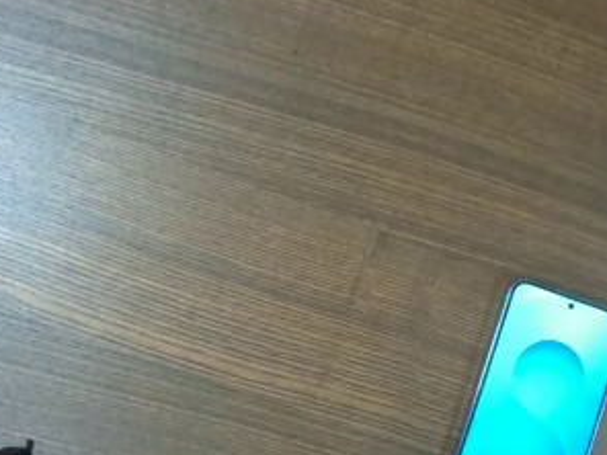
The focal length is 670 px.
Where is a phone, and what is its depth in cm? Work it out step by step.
Location: (556, 345)
Edges: (472, 408), (592, 446)
Size in pixels = sqrt((592 - 472)**2 + (446 - 408)**2) = 126 px
Real size ~ 6.9 cm
Distance from the camera = focal length * real size / size in pixels = 670 * 6.9 / 126 = 36.7 cm
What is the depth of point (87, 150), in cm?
34.1
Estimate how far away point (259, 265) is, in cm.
35.0
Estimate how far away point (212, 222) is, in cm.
34.8
